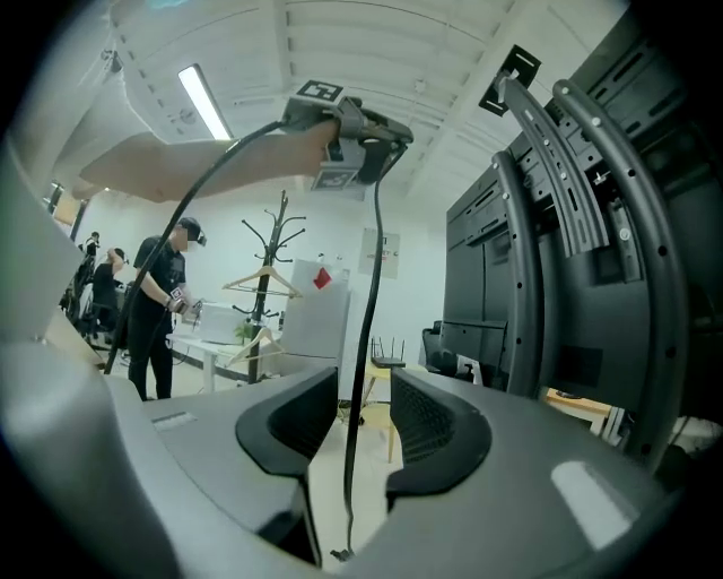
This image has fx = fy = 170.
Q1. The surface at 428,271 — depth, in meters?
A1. 2.099 meters, roughly.

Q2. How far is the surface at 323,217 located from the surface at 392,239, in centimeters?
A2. I get 97.8 centimeters.

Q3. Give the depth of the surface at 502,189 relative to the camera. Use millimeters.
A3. It's 263 millimeters away.

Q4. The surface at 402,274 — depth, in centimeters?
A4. It's roughly 202.3 centimeters from the lens.

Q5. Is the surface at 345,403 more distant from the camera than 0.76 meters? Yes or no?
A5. yes

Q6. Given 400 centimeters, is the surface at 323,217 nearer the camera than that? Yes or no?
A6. yes

